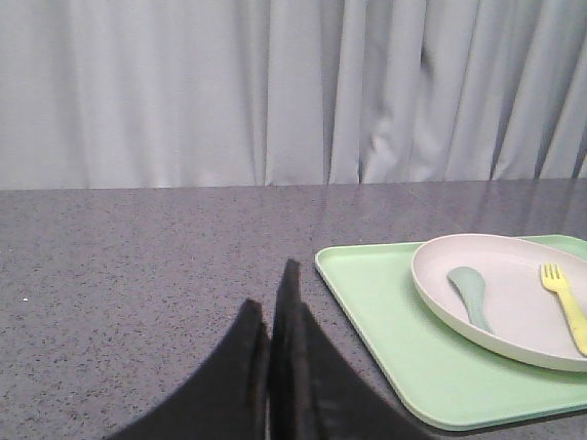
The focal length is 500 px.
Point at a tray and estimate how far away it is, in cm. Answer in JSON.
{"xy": [460, 387], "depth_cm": 40.7}
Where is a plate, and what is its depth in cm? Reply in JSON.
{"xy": [523, 313], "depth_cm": 50.9}
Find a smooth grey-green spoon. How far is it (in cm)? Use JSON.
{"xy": [467, 279], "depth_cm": 53.1}
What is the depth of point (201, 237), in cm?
61.7
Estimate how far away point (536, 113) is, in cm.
88.3
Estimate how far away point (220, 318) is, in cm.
46.9
